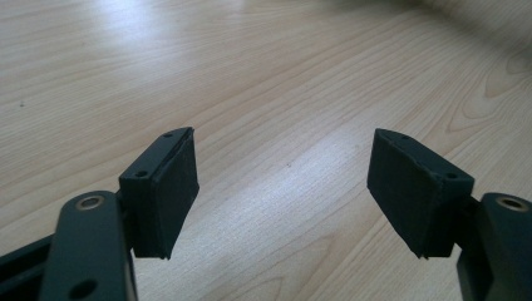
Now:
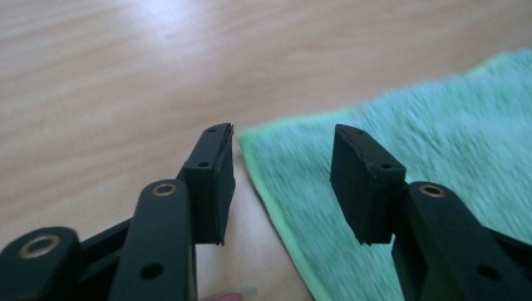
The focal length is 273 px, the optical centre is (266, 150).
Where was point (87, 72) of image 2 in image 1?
[106, 23]
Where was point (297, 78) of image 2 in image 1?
[232, 25]
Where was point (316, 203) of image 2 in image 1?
[237, 75]
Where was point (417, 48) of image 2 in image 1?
[306, 12]
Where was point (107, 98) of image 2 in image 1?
[119, 34]
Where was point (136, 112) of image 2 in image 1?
[137, 40]
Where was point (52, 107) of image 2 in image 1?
[87, 38]
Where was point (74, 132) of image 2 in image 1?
[102, 48]
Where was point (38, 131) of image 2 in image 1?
[81, 48]
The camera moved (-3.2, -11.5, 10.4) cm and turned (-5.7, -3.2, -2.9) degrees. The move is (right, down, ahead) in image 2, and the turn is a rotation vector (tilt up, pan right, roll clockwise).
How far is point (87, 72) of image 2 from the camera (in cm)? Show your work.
In image 1: (106, 23)
Lens distortion: small
With the camera's turn undone = (106, 23) rotated by (5.7, 3.2, 2.9) degrees = (125, -15)
Shift in y = -15 - 72 = -87 px
Pixels from centre = -15 - 150 = -165 px
Depth = (focal length · move down - pixels from centre · move ahead) / shift = (273 · (-11.5) - (-165) · 10.4) / (-87) = (-3139.5 - (-1716)) / (-87) = -1423.5 / (-87) = 16.4 cm
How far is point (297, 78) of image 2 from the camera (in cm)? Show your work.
In image 1: (232, 25)
Lens distortion: small
With the camera's turn undone = (232, 25) rotated by (5.7, 3.2, 2.9) degrees = (253, -10)
Shift in y = -10 - 78 = -88 px
Pixels from centre = -10 - 150 = -160 px
Depth = (focal length · move down - pixels from centre · move ahead) / shift = (273 · (-11.5) - (-160) · 10.4) / (-88) = (-3139.5 - (-1664)) / (-88) = -1475.5 / (-88) = 16.8 cm
